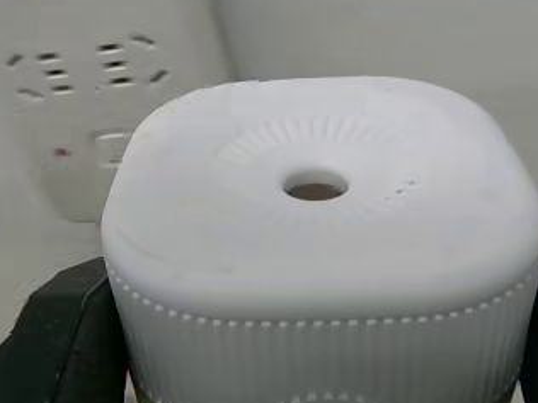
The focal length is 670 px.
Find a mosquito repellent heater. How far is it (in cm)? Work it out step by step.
Pixel: (324, 240)
Endpoints: (128, 341), (523, 341)
Size in the image = 523 - 128 = 395 px
Actual size ≈ 4.8 cm
Depth = focal length × actual size / size in the image = 670 × 4.8 / 395 = 8.1 cm
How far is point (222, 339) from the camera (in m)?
0.073
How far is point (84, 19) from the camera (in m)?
0.226
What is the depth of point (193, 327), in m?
0.073
